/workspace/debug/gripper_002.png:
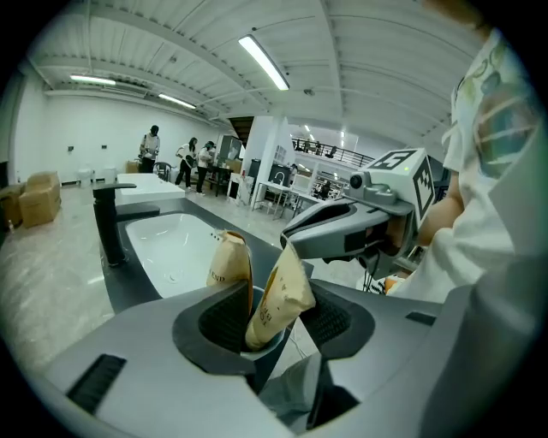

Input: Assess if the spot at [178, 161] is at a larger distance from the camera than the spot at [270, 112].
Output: yes
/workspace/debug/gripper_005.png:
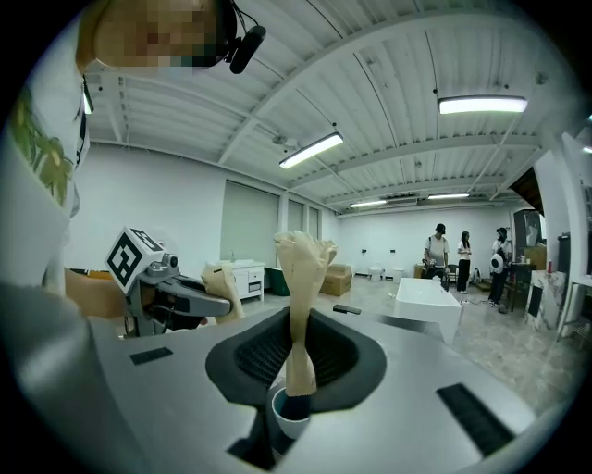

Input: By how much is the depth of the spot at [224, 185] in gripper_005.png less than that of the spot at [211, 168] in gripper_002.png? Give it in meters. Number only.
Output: 0.93
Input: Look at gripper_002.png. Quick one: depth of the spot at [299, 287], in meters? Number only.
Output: 0.07
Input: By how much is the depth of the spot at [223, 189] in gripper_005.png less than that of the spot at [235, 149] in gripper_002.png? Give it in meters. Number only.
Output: 1.48
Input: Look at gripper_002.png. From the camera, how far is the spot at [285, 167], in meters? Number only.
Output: 3.54
